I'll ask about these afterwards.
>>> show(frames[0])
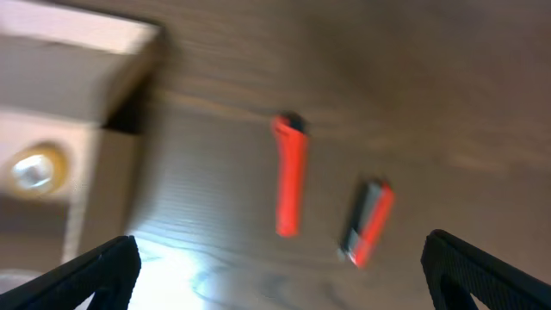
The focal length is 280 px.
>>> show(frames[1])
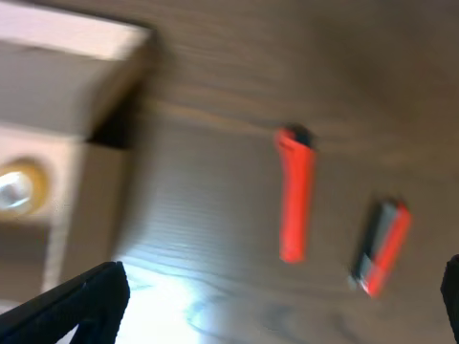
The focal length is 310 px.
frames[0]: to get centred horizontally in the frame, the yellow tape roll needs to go right.
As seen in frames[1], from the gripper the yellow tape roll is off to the left.
